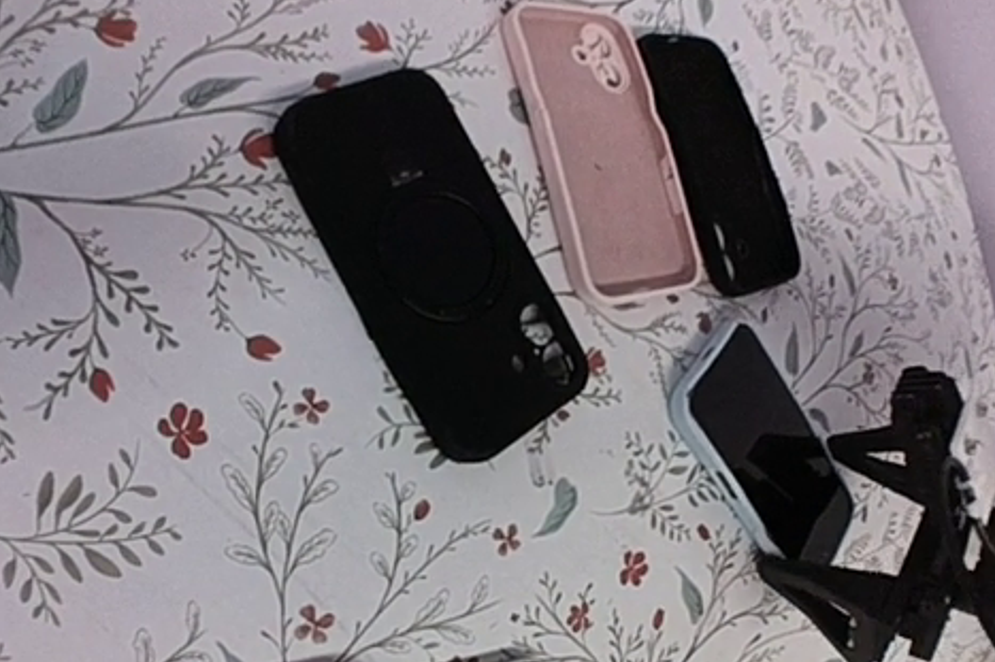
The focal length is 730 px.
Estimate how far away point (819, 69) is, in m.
0.474
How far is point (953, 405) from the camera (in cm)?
26.7
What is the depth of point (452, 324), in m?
0.266
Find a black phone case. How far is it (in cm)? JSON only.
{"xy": [459, 311], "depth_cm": 26.7}
